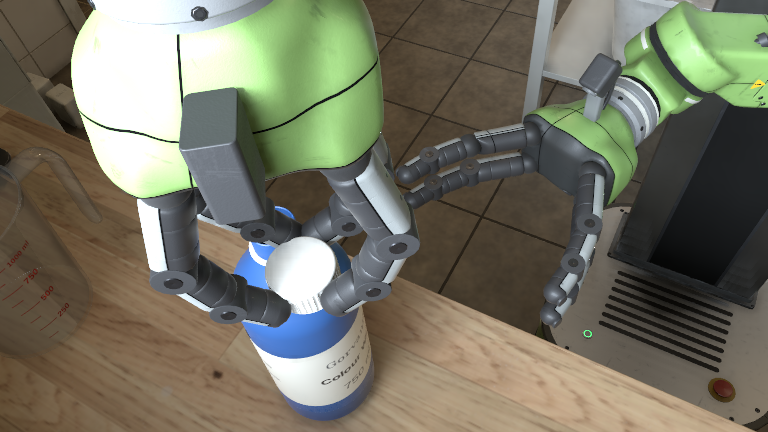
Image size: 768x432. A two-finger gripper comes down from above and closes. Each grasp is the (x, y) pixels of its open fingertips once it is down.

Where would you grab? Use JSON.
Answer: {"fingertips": [[708, 378], [735, 401]]}

